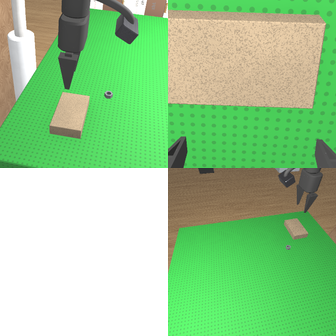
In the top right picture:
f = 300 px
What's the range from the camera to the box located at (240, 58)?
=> Roughly 0.222m.
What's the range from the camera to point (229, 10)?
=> Roughly 0.233m.
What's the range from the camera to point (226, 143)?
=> Roughly 0.290m.
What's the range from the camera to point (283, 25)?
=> Roughly 0.212m.
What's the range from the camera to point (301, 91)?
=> Roughly 0.234m.
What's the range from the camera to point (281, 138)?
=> Roughly 0.286m.
